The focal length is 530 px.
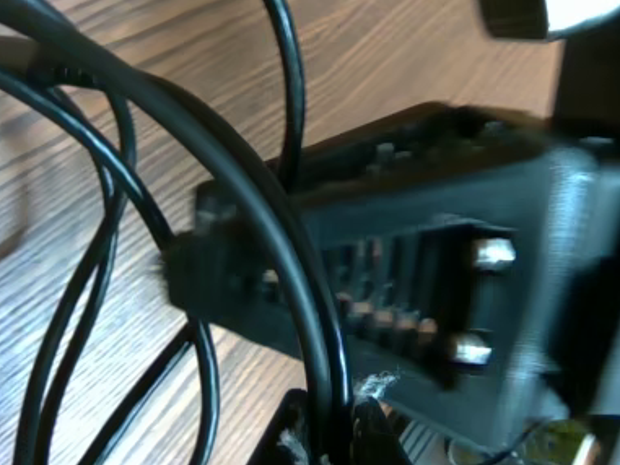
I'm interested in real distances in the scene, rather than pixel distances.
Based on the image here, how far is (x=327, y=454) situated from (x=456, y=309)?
0.147ft

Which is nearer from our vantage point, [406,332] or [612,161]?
[612,161]

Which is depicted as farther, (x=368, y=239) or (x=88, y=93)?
(x=88, y=93)

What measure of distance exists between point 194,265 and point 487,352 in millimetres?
64

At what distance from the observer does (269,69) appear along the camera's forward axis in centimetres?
23.9

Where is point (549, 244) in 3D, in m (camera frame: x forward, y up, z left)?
(0.097, -0.002, -0.045)

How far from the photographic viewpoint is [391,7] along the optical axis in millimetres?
289

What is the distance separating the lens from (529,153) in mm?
97

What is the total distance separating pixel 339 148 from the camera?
0.14 meters

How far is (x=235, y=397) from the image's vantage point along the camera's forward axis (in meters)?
0.28

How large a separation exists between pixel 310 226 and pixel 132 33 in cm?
12.6

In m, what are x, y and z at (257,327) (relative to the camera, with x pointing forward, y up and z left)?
(0.114, -0.020, 0.011)

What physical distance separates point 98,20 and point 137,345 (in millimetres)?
128

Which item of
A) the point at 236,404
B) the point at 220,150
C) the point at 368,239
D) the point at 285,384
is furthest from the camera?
the point at 285,384

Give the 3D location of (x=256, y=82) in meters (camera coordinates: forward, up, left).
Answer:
(0.236, 0.067, 0.023)

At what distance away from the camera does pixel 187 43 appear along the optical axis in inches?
8.16

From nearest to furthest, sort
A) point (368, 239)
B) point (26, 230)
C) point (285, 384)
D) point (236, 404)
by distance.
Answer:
1. point (368, 239)
2. point (26, 230)
3. point (236, 404)
4. point (285, 384)

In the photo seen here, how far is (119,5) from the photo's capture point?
18.5 cm

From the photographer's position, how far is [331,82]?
10.66 inches

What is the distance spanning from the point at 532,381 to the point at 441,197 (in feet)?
0.15

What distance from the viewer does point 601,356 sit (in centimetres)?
10.4

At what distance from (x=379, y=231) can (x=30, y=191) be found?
0.13 m

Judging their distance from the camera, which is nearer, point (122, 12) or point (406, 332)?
point (406, 332)
